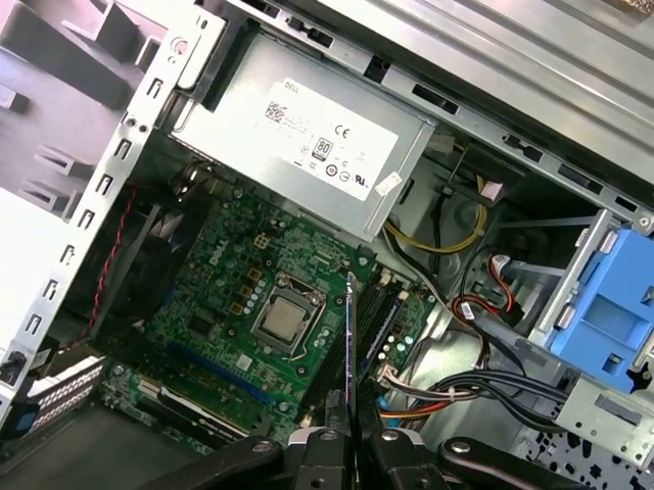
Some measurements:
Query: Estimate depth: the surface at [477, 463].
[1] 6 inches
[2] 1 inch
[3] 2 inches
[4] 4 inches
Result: 4
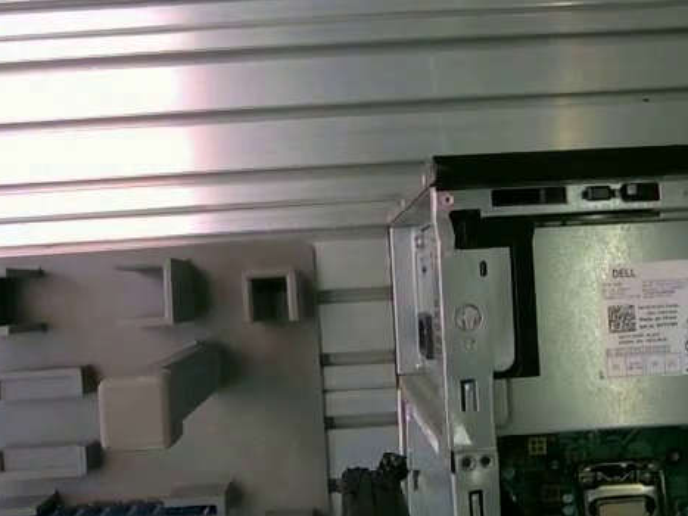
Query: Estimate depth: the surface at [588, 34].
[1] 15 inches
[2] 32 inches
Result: 1
